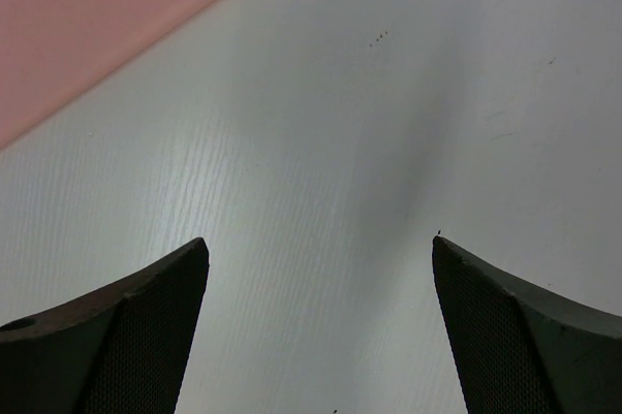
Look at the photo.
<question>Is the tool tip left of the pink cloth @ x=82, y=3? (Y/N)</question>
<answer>N</answer>
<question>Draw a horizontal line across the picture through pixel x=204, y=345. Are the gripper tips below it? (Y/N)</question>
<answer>N</answer>
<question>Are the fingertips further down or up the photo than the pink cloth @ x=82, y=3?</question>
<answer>down</answer>
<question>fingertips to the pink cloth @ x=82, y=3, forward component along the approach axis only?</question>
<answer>18.0 cm</answer>
